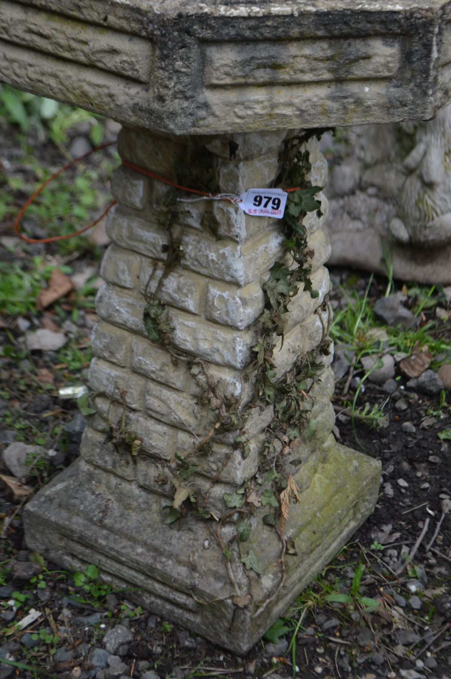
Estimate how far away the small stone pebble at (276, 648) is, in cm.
220.9
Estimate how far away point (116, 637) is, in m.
2.227
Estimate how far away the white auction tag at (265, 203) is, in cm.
193.1
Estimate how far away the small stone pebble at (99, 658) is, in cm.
217.0
